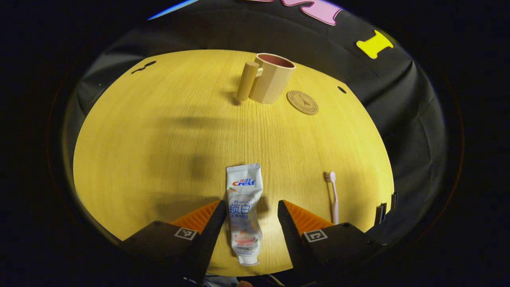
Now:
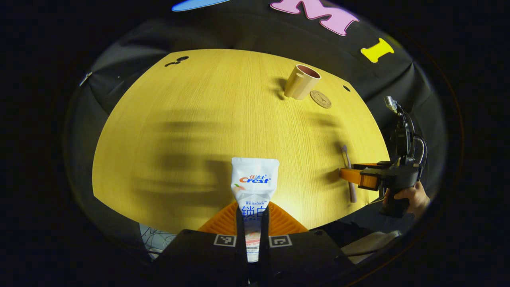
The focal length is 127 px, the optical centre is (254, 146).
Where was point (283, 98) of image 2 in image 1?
[239, 102]
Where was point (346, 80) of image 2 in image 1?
[341, 80]
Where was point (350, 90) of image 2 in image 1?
[345, 92]
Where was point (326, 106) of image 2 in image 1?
[309, 111]
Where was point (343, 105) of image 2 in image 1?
[337, 110]
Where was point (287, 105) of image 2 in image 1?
[243, 111]
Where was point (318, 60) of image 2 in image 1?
[305, 56]
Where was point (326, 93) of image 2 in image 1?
[311, 94]
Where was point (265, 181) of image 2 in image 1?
moved
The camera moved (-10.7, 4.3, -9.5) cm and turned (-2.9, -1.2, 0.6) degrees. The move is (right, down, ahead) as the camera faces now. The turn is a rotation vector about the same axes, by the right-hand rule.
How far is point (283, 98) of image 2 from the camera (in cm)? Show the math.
Same point in image 1: (239, 102)
Lens distortion: too large to triangulate
Estimated depth ~ 33.1 cm
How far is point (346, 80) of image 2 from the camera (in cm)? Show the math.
Same point in image 1: (341, 80)
Lens distortion: too large to triangulate
Estimated depth ~ 56.0 cm
